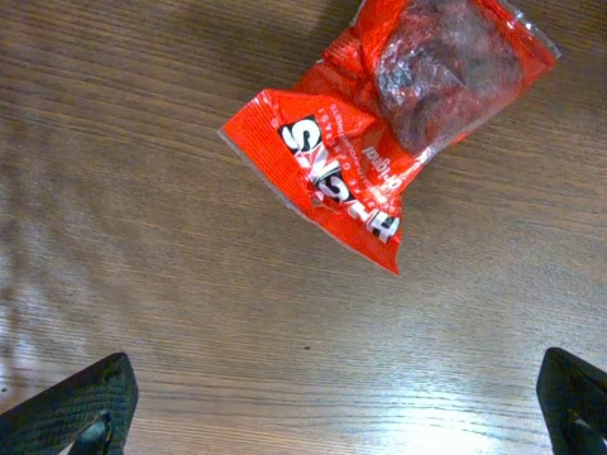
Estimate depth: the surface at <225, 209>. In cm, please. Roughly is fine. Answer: Around 25 centimetres.
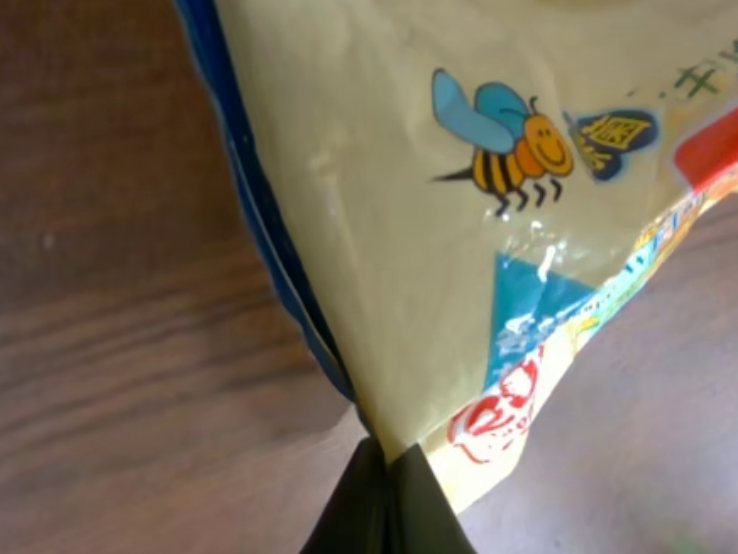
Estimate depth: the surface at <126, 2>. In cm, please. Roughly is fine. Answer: Around 8 centimetres.
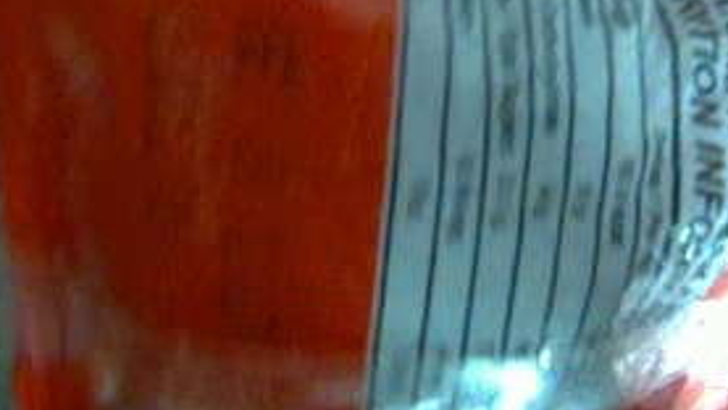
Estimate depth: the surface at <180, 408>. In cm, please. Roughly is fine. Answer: Around 7 centimetres.
